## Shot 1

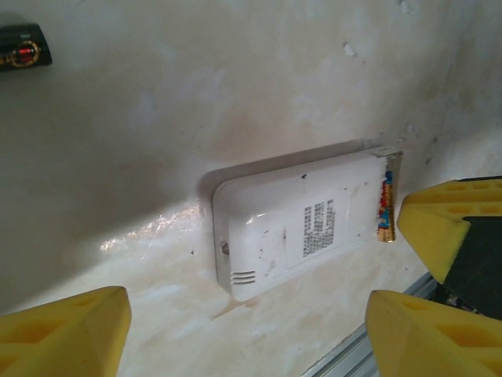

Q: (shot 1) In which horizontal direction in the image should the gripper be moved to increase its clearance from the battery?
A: right
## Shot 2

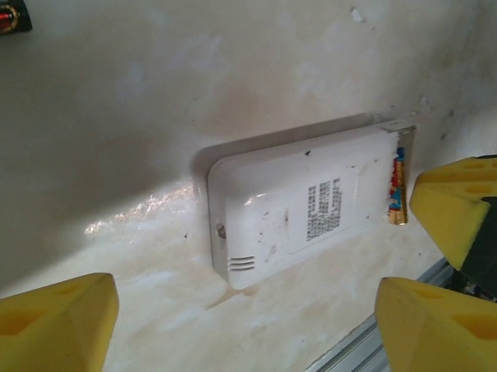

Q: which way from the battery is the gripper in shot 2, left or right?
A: right
